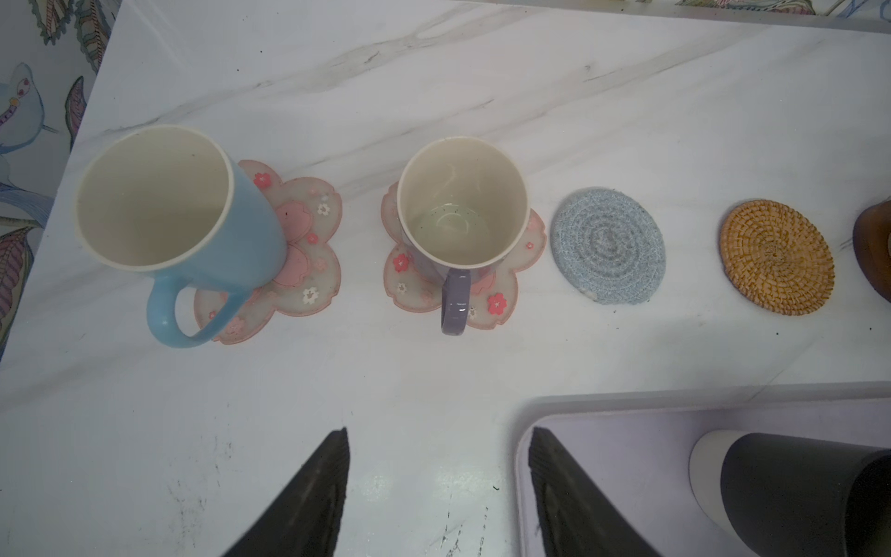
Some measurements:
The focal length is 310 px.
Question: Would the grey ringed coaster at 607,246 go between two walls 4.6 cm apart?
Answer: no

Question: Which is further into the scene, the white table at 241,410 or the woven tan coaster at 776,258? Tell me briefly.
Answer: The woven tan coaster lies farther out.

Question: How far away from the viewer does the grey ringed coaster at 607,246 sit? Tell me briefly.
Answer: Somewhere near 29.0 cm.

